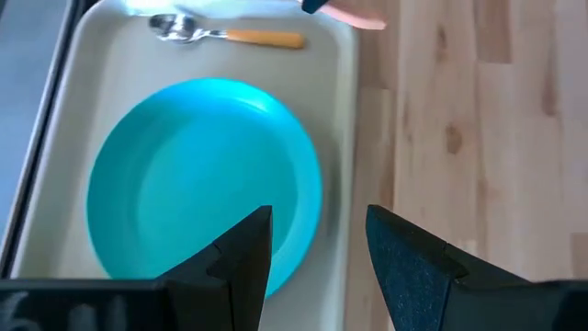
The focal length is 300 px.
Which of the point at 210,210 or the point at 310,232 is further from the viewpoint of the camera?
the point at 210,210

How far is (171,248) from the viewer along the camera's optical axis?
324 millimetres

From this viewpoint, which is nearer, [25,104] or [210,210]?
[210,210]

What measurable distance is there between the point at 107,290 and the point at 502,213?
14.85 inches

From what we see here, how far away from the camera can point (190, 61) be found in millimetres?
376

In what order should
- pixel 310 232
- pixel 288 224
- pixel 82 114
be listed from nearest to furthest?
pixel 310 232, pixel 288 224, pixel 82 114

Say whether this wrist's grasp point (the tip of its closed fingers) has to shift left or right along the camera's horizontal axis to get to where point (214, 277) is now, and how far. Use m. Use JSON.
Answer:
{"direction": "left", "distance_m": 0.026}

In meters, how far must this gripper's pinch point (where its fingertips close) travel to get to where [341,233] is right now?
0.205

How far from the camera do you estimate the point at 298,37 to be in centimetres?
36.4

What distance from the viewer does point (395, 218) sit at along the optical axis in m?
0.093

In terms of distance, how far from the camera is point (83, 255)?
1.102ft

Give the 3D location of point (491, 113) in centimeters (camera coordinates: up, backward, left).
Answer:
(6.3, -34.2, -22.7)

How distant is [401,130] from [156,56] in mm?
320

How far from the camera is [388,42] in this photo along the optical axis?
368 millimetres

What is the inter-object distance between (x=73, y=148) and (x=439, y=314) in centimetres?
42.3

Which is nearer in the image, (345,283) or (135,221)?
(345,283)

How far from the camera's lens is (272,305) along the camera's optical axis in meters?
0.312

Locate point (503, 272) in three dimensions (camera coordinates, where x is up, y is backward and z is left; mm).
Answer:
(-22, -62, -44)

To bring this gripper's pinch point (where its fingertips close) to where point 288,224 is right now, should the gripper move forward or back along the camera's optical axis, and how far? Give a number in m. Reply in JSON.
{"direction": "forward", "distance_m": 0.207}

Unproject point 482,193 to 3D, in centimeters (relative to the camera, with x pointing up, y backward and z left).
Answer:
(-2.8, -32.5, -20.5)

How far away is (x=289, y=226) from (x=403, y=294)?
9.53 inches

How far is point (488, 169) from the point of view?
32.9cm

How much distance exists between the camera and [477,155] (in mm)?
333

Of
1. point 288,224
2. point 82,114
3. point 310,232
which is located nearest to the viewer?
point 310,232

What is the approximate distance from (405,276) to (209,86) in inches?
12.16

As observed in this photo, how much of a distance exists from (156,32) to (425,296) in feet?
1.341

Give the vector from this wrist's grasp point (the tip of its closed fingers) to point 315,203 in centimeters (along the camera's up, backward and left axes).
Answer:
(-1.6, -18.9, -0.9)
